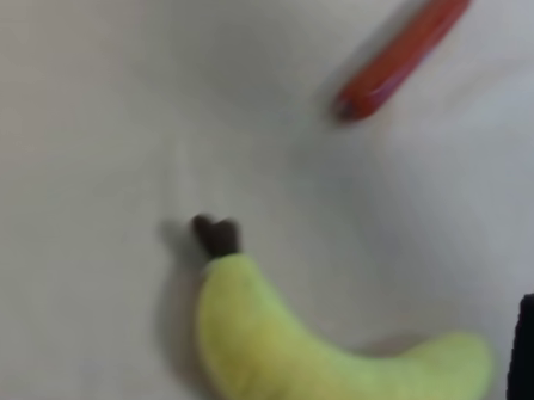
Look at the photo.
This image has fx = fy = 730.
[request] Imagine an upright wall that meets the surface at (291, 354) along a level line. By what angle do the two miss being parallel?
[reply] 85°
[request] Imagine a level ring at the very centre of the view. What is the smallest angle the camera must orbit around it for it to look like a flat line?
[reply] 53°
